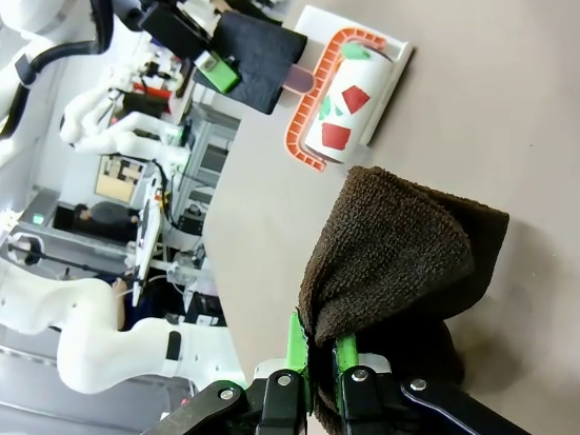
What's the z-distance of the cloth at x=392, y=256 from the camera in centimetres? 12.6
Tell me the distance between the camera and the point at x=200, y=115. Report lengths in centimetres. 212.0
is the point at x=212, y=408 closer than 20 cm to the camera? Yes.
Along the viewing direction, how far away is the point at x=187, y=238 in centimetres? 229.8
